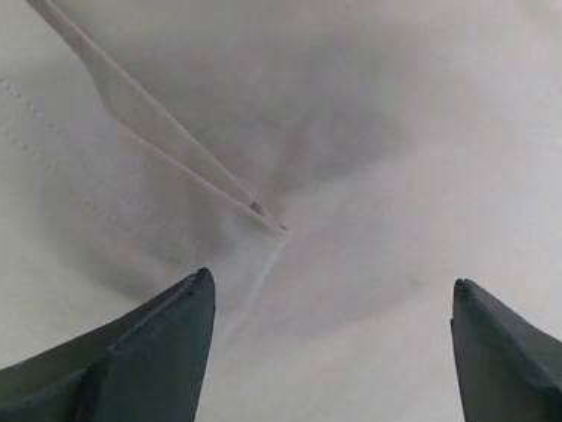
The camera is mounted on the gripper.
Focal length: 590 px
Query: The tan cloth located at (385, 50) sideways from the fingers: how far in centimetres?
Result: right by 1.4 centimeters
Query: How far forward is the tan cloth located at (385, 50), measured from the fingertips along where the gripper points in centimetres?
Result: about 7.7 centimeters
